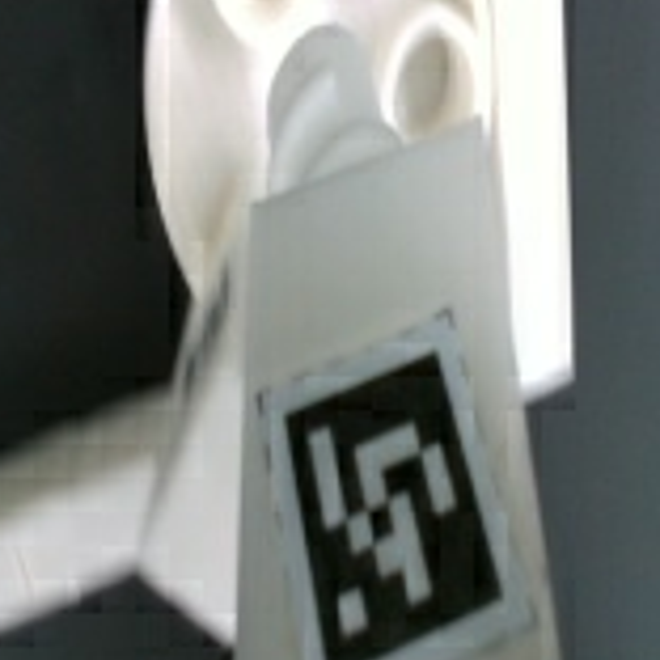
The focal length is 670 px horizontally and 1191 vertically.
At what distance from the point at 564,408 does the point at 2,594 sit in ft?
0.68

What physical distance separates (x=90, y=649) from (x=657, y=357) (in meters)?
0.23

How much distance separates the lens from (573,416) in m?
0.26

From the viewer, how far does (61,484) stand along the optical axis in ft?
0.74

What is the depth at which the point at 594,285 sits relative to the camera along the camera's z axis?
0.819 feet

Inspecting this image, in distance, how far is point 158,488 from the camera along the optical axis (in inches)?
6.13

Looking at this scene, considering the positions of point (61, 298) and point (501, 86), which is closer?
point (501, 86)

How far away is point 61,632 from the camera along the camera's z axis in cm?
26.4

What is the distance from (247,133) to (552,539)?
6.16 inches

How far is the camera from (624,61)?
0.23 metres

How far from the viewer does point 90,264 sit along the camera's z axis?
9.06 inches

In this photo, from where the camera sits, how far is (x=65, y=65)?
0.707 feet

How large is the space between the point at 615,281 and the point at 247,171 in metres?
0.14

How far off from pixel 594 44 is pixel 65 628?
0.760 feet

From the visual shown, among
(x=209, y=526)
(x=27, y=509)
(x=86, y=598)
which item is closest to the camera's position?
(x=209, y=526)

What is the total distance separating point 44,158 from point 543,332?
0.545ft

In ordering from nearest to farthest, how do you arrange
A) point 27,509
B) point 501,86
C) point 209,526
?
point 209,526
point 501,86
point 27,509

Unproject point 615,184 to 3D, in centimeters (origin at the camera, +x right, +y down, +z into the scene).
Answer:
(10.3, -3.0, 24.1)

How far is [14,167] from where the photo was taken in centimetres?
22.1

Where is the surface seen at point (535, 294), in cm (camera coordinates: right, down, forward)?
(6.7, -0.7, 21.6)

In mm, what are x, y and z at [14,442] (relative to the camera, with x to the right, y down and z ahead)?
(-113, 23, 242)

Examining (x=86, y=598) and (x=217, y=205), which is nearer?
(x=217, y=205)

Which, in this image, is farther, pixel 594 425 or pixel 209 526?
pixel 594 425
